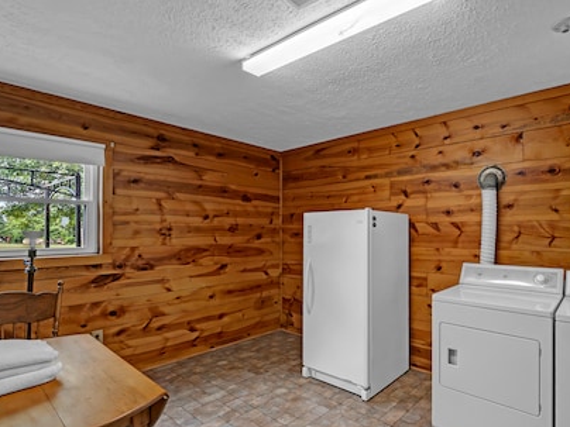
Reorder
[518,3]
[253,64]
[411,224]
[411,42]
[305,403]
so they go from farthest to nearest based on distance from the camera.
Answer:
[411,224], [305,403], [253,64], [411,42], [518,3]

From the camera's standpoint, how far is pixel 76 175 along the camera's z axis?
10.6 ft

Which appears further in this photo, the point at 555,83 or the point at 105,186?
the point at 105,186

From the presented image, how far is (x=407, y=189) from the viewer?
3.14 m

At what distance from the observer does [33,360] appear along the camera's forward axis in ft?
4.71

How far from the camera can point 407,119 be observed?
3061 mm

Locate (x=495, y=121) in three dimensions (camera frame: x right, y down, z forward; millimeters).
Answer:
(1675, -728, 2521)

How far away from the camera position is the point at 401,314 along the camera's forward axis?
293 centimetres

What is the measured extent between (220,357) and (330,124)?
2491 mm

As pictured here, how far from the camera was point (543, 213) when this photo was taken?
2.25 m

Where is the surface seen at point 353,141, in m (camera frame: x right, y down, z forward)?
(0.76, -0.76, 3.64)

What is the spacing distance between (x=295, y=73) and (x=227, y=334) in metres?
2.78

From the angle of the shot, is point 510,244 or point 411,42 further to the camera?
point 510,244

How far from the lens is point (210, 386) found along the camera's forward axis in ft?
9.65

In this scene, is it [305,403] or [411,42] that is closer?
[411,42]

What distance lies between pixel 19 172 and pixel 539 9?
3493 mm

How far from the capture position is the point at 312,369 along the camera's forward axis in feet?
9.78

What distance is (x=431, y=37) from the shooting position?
1754 millimetres

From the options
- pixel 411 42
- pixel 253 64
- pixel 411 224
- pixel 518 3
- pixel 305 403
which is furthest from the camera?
pixel 411 224

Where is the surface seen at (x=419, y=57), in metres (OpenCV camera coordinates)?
(0.80, -0.92, 1.97)

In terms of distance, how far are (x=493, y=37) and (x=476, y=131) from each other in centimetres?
108

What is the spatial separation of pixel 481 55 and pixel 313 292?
216cm

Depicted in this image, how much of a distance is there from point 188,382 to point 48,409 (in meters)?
1.95
